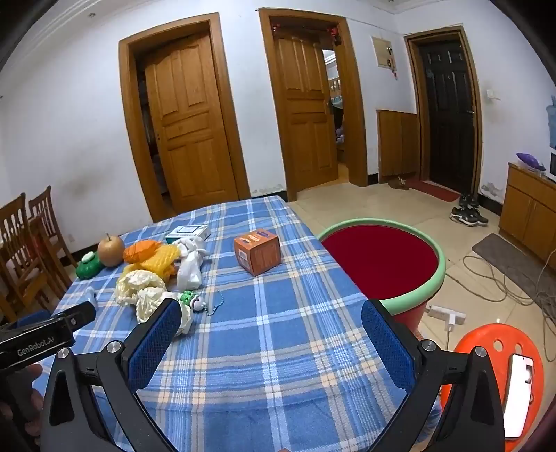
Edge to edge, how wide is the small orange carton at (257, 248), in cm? Roughly 6.2 centimetres.
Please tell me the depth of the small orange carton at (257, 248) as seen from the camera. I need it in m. Roughly 0.277 metres.
